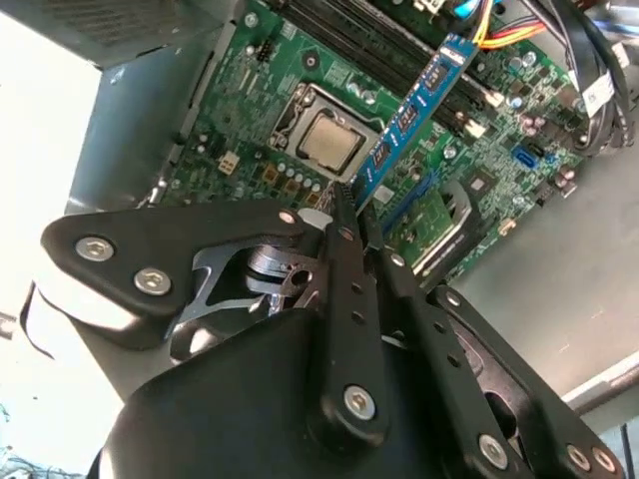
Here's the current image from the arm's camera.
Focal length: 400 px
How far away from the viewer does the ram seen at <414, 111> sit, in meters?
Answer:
The camera is 0.148 meters from the ram seen at <414, 111>.
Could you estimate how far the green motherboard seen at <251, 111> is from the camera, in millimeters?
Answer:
Its depth is about 273 millimeters.
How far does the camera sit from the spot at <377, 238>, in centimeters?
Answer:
Approximately 14.0 centimeters.
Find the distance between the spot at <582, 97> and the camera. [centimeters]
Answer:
Looks like 18.3 centimeters.
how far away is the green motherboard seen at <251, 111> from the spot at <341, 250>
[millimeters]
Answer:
Roughly 192 millimeters.
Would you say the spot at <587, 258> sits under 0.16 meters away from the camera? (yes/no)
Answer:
No.
